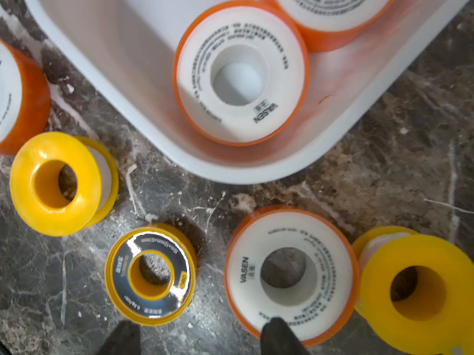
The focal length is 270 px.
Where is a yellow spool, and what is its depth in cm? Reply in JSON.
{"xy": [57, 216], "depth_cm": 16.1}
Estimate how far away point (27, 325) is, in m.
0.194
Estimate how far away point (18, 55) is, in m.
0.165
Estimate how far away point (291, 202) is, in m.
0.171
